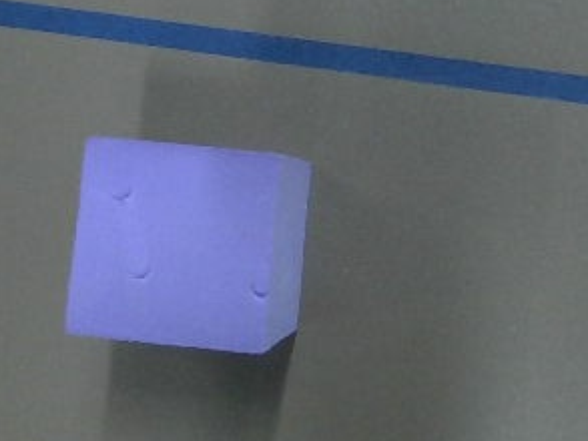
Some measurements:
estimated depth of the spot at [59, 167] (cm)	36.3
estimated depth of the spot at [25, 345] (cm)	36.6
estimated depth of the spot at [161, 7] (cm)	35.5
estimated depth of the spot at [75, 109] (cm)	36.1
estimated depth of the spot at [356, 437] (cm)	34.6
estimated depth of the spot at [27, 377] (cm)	36.6
